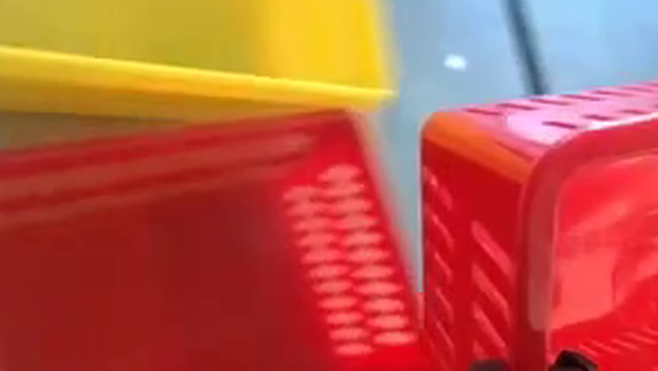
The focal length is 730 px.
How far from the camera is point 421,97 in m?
1.780

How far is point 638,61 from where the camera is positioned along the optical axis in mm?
2357

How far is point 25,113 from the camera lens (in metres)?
0.437

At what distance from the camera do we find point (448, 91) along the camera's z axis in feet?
6.013

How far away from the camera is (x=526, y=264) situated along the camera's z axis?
8.9 cm

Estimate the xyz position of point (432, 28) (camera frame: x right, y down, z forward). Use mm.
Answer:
(268, -395, 1874)

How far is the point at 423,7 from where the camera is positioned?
1.877m

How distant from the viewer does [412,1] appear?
6.120 ft

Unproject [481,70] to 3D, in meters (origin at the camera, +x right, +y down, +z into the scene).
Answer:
(0.408, -0.302, 1.925)

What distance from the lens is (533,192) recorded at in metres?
0.087

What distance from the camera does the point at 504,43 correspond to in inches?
79.28
